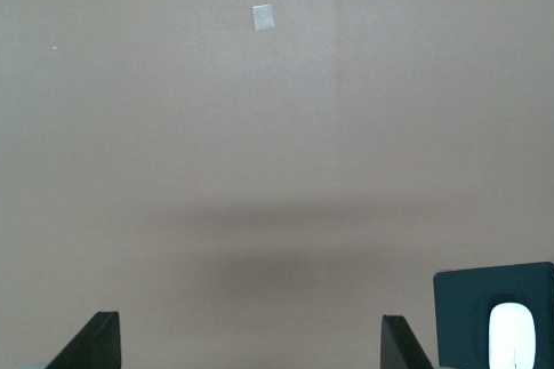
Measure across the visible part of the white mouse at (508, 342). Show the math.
True span ~ 5.9 cm
Edge pixels: (489, 342), (535, 342)
Span in pixels = 535 - 489 = 46 px
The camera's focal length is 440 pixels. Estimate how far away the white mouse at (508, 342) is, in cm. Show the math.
Depth = focal length * true span / span in pixels = 440 * 5.9 / 46 = 56.4 cm
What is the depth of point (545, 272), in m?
0.584
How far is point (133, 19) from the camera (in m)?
0.571
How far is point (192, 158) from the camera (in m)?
0.590
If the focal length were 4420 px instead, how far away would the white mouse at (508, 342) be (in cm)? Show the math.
Depth = focal length * true span / span in pixels = 4420 * 5.9 / 46 = 566.9 cm
